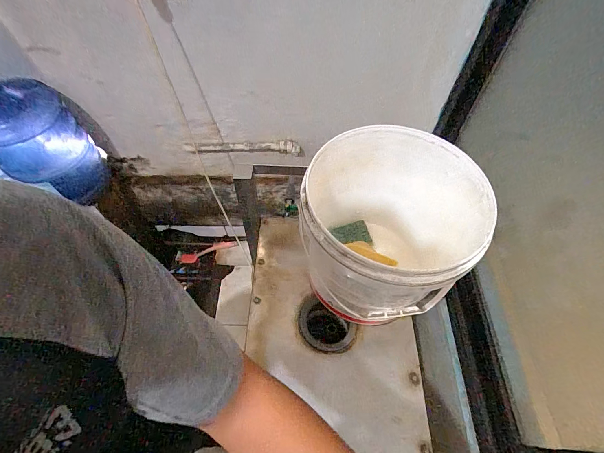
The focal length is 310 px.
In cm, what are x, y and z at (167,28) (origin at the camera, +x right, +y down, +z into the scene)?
(-35.5, -52.1, 82.5)

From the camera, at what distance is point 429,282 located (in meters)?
0.444

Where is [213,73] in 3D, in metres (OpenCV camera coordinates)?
(-0.272, -0.468, 0.961)

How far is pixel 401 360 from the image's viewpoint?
2.166 ft

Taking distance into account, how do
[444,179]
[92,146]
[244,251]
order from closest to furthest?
1. [444,179]
2. [92,146]
3. [244,251]

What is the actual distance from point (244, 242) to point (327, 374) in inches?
39.94

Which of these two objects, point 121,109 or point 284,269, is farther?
point 121,109

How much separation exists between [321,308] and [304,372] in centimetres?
13.6

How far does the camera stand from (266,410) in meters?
0.352

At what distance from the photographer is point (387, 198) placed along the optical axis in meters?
0.726

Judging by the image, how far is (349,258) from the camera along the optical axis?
0.451 meters

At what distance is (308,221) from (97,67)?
0.837 metres

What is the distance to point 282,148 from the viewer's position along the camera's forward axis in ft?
3.689

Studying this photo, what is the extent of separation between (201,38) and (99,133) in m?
0.524

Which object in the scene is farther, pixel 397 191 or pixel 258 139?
pixel 258 139

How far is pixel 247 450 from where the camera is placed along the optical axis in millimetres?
335

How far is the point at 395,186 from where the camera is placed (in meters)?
0.694

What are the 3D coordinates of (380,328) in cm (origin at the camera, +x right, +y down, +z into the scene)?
(17.3, 22.4, 68.6)

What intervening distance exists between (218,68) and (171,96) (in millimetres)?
164

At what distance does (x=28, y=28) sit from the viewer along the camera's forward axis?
0.802 metres

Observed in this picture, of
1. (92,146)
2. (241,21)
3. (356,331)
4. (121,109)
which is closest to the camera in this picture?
(356,331)

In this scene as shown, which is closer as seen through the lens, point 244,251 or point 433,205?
point 433,205

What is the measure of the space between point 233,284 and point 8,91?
3.426ft
